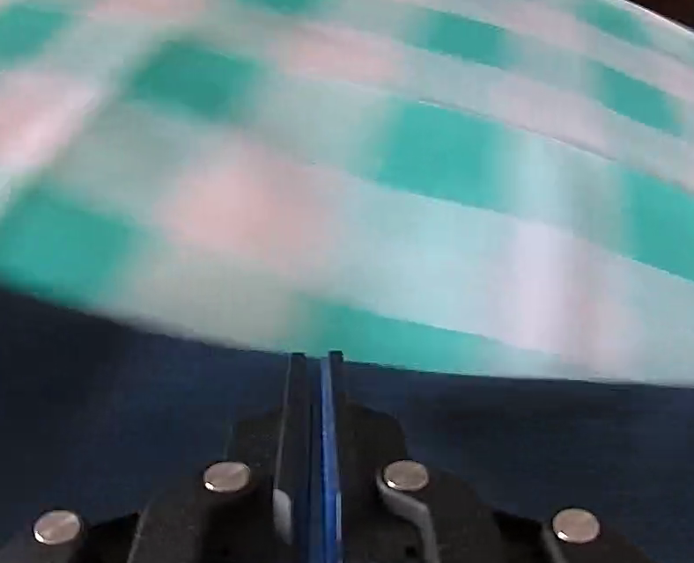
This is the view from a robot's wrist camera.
Can you measure the spot at pixel [70, 316] to the spot at pixel [292, 420]?
(A) 4.2 centimetres (B) 8.7 centimetres

(B) 8.7 centimetres

need distance the spot at pixel [380, 21] to the spot at pixel [380, 106]
(A) 5.7 centimetres (B) 8.4 centimetres

(B) 8.4 centimetres

Along the viewing direction, how far away is the spot at pixel [70, 316]?
(A) 4.4 centimetres (B) 14.5 centimetres (C) 26.3 centimetres (D) 7.9 centimetres

(B) 14.5 centimetres

Tell me if the spot at pixel [488, 190] is farther away than the spot at pixel [292, 420].
(A) Yes (B) No

(A) Yes

In this image, which is closer: the spot at pixel [380, 106] or the spot at pixel [464, 455]?
(A) the spot at pixel [464, 455] (B) the spot at pixel [380, 106]

(A) the spot at pixel [464, 455]

Checking: how far is the spot at pixel [473, 79] from the spot at pixel [488, 190]?
(A) 33.1 centimetres (B) 16.5 centimetres (C) 8.2 centimetres

(C) 8.2 centimetres

How much distance separates the camera from the spot at pixel [380, 21]?
(A) 14.3 centimetres (B) 28.5 centimetres (C) 20.2 centimetres (D) 10.1 centimetres

(B) 28.5 centimetres

I'd like the distance from the camera to the spot at pixel [473, 79].
(A) 26.2 centimetres (B) 15.0 centimetres (C) 8.5 centimetres (D) 45.9 centimetres

(A) 26.2 centimetres

